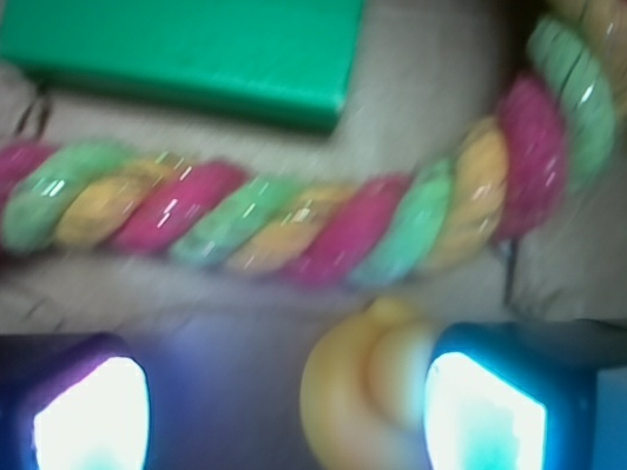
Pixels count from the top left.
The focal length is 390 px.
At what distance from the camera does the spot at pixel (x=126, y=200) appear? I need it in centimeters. 5.4 cm
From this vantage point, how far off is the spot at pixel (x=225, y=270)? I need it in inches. 2.7 in
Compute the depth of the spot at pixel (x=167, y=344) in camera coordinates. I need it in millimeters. 66 mm
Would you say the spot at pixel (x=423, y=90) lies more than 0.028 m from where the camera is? yes
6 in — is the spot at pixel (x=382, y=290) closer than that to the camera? yes
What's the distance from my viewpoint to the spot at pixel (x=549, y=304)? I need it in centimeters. 7.1 cm
